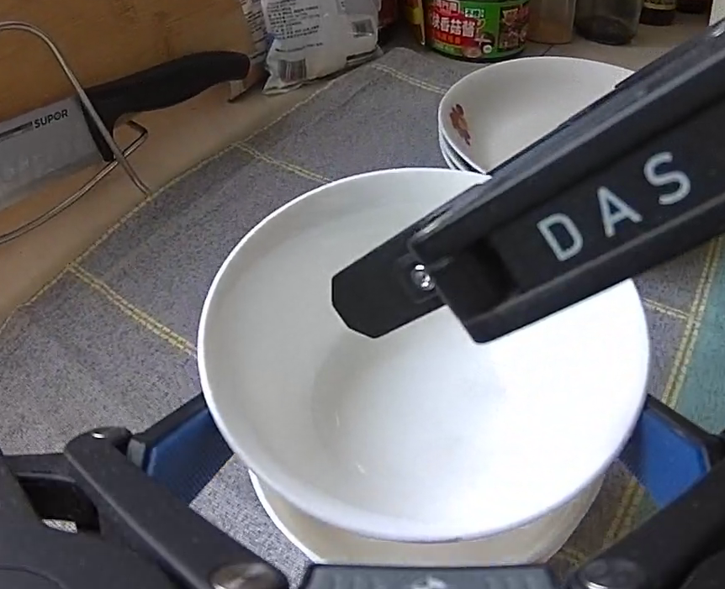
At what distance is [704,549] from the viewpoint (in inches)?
2.57

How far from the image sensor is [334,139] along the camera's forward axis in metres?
0.433

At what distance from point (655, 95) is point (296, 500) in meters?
0.095

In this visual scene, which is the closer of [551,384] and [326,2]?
[551,384]

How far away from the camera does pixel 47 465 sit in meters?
0.095

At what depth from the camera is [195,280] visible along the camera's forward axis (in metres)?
0.338

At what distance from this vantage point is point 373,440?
16.8 cm

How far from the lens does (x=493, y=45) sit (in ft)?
1.669

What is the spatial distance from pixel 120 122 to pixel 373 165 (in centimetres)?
16.7

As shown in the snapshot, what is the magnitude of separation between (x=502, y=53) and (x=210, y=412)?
1.563ft

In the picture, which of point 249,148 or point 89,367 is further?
point 249,148

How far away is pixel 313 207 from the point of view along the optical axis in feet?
0.587

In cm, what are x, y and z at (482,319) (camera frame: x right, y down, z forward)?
(1.6, 0.3, 8.3)

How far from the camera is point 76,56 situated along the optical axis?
330 millimetres

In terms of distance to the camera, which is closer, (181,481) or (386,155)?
(181,481)

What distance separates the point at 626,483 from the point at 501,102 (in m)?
0.268

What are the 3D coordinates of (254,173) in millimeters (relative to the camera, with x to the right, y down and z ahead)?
(-72, -79, 407)
